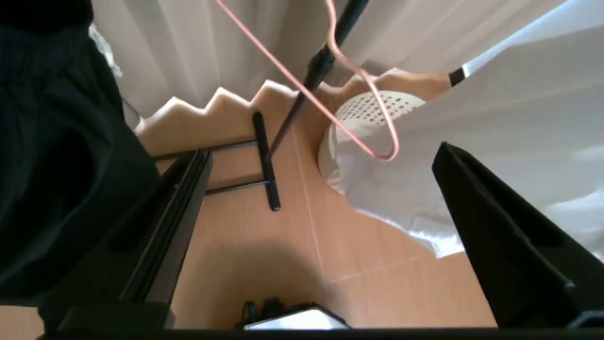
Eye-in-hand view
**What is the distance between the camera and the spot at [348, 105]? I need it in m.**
around 1.124 m

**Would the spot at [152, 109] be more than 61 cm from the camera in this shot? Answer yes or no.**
yes

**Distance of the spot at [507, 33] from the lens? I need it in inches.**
around 44.5 in

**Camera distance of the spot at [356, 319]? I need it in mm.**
around 1229 mm

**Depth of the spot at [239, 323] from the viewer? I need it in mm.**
around 1127 mm

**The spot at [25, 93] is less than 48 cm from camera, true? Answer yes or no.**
yes

